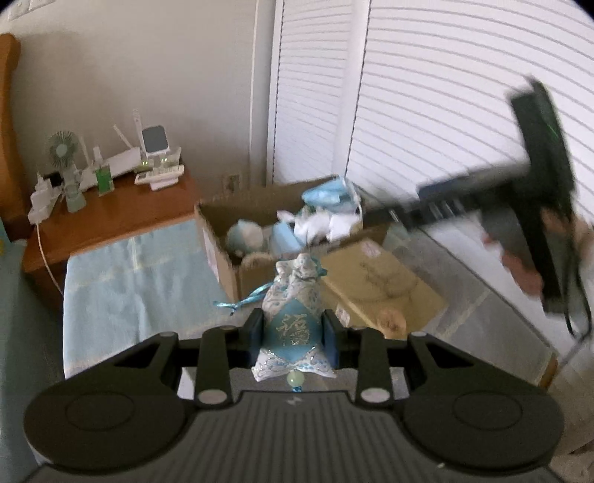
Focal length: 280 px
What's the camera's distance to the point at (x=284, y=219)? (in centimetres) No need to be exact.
37 cm
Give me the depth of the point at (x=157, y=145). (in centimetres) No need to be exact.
61 cm
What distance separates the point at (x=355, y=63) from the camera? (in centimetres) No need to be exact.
46 cm
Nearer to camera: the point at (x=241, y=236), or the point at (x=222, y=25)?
The point at (x=241, y=236)
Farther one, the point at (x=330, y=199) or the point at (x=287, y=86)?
The point at (x=287, y=86)
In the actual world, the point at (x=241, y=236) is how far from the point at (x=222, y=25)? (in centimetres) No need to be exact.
78 cm
